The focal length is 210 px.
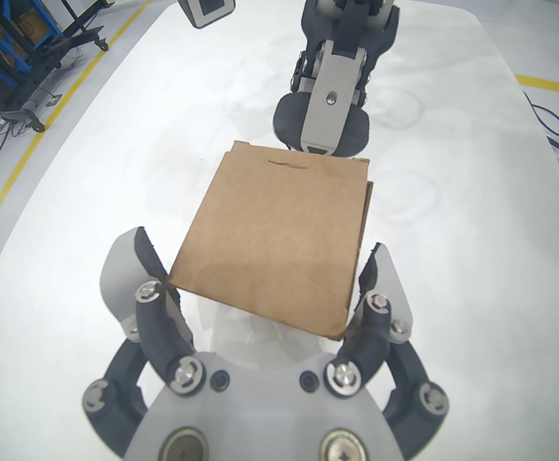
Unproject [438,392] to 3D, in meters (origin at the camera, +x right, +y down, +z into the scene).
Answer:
(0.055, 0.051, 0.061)

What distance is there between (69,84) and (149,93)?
2.18 m

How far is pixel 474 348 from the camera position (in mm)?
136

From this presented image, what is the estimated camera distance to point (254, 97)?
25.6cm

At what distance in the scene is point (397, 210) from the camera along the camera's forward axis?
183mm

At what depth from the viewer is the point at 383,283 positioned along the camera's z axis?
94 millimetres

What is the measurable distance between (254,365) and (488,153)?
11.84 inches

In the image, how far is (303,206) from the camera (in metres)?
0.10

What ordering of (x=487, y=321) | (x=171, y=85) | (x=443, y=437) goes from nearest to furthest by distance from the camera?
(x=443, y=437), (x=487, y=321), (x=171, y=85)

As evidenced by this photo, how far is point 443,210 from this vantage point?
179mm

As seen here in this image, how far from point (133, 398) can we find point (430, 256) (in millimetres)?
207

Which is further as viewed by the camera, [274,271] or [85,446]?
[85,446]

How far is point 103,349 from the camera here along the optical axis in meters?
0.16

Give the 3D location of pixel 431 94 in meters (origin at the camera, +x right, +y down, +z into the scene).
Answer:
(0.198, -0.169, 0.235)

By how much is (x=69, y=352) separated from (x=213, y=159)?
217mm

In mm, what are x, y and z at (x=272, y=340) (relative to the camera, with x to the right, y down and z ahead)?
(4, 77, 151)

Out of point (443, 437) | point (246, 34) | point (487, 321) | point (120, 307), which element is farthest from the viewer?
point (246, 34)

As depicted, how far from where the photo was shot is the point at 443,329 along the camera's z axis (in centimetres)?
14.3

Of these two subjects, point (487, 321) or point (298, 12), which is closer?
point (487, 321)

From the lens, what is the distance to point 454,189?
0.611 feet

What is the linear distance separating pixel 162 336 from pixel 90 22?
3787mm

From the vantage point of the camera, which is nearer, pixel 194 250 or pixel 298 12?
pixel 194 250

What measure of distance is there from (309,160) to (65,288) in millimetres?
239
